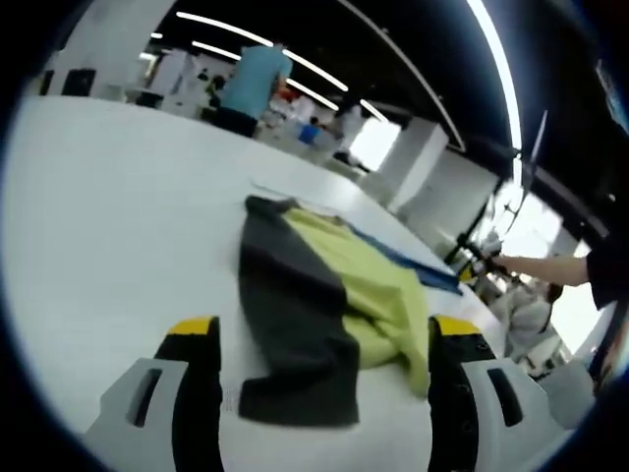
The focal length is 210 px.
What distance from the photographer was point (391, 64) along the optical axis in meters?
2.565

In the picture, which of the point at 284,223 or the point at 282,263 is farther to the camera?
the point at 284,223

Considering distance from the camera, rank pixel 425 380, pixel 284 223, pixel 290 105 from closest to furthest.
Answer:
pixel 425 380, pixel 284 223, pixel 290 105

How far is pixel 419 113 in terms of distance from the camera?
3.812m

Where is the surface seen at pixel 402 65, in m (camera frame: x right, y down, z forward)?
(1.256, -2.605, 2.341)

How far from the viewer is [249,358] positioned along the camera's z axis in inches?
4.87

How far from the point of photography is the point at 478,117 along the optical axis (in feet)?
7.986

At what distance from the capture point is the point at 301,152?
7.207ft

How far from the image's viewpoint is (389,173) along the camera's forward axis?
13.771ft

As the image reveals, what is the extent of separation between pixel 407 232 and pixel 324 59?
462.2 centimetres

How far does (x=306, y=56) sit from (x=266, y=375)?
17.456ft

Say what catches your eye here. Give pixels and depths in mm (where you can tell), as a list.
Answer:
- white table (118, 216)
- blue template (418, 265)
- garment (329, 304): 203 mm

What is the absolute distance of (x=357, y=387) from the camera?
0.139 m

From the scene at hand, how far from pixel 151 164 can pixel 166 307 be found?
282 millimetres

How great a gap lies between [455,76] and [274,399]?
11.577 feet

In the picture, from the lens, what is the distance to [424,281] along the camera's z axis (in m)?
0.436

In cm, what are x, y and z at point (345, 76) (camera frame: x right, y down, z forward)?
(53.2, -362.8, 391.0)

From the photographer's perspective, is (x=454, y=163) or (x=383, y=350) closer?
(x=383, y=350)
